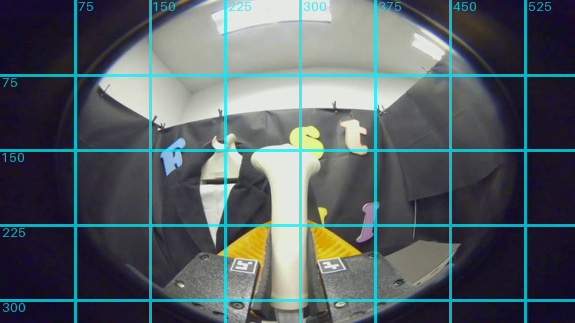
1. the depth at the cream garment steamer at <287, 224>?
4.5 inches.
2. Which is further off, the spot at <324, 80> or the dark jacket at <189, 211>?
The spot at <324, 80>.
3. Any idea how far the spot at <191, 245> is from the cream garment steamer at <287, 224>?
11.6 inches.
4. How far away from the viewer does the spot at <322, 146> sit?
33.3 inches.
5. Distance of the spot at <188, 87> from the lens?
65.1 inches.
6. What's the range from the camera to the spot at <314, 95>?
56.9 inches.
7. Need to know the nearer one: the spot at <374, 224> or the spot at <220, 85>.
The spot at <374, 224>.
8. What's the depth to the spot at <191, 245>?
8.4 inches.
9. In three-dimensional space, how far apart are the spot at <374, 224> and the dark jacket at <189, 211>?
38.2 inches.
